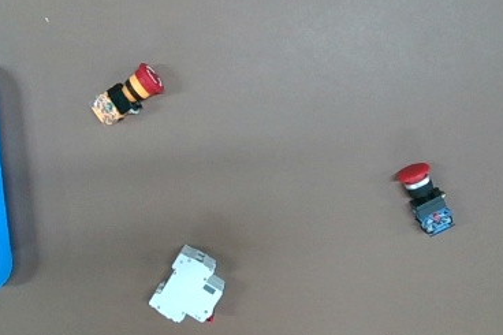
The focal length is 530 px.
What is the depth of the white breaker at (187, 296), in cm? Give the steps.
Real span ≈ 8.4 cm
Edges: (173, 320), (212, 257)
Span in pixels = √((212 − 173)² + (320 − 257)²) = 74 px
Distance = focal length × real span / span in pixels = 530 × 8.4 / 74 = 60.2 cm
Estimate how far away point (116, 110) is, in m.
0.58
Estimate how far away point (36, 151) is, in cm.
62.1
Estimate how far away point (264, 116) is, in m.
0.61
